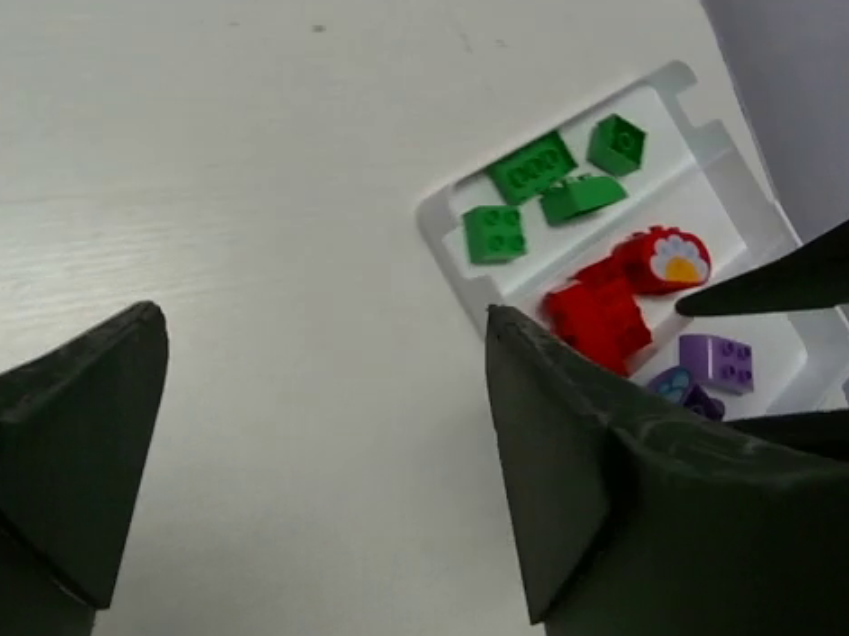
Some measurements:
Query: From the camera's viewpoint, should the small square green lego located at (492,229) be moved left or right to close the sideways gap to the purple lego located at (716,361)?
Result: Right.
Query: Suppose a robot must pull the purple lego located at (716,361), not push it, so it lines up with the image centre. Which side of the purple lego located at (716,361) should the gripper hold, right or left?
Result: Left.
